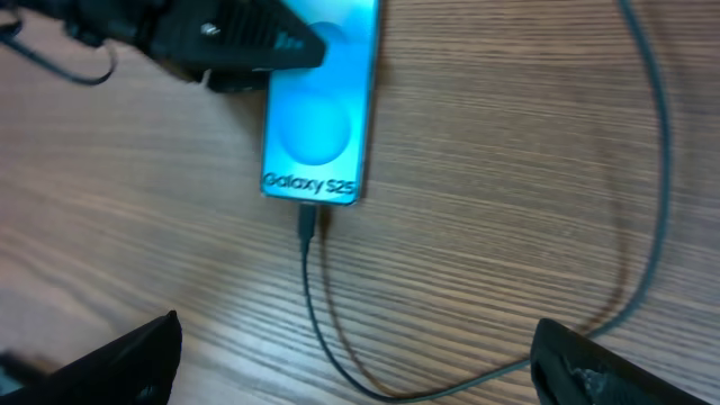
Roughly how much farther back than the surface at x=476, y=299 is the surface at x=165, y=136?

9.1 cm

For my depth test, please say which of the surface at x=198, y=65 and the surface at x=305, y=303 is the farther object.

The surface at x=305, y=303

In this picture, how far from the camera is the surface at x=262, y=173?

26.7 cm

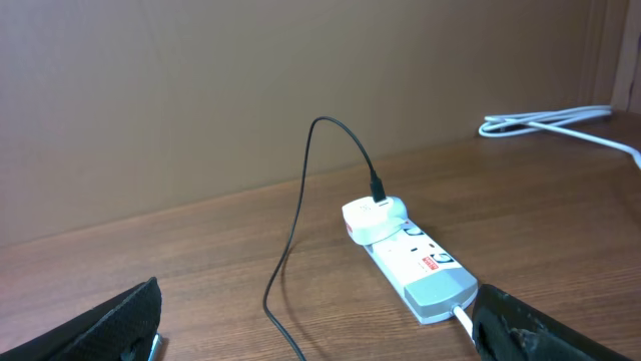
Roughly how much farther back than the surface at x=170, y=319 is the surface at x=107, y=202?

27.7 cm

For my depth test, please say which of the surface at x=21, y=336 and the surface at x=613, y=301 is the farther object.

The surface at x=21, y=336

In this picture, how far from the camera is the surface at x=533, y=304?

28.0 cm

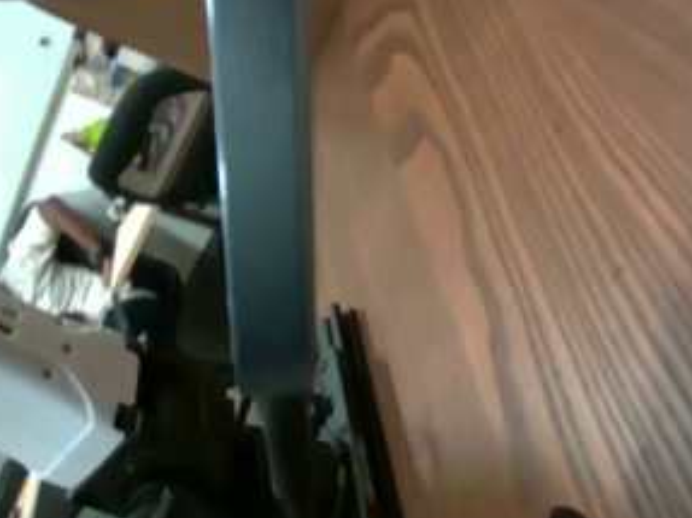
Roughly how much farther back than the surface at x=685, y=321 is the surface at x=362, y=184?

31.3 cm

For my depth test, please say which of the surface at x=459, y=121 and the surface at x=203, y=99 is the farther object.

The surface at x=203, y=99

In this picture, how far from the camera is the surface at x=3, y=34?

194.0 cm

